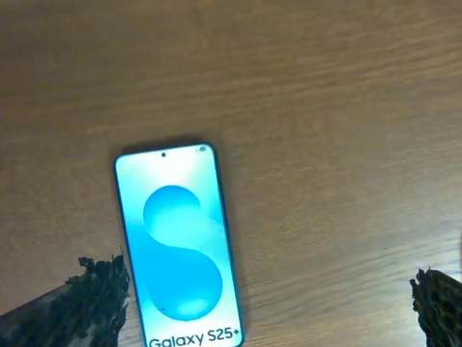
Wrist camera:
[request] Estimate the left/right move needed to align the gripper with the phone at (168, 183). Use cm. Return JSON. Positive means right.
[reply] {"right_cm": -8.0}
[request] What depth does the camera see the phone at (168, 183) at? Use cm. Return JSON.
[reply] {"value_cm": 23.2}
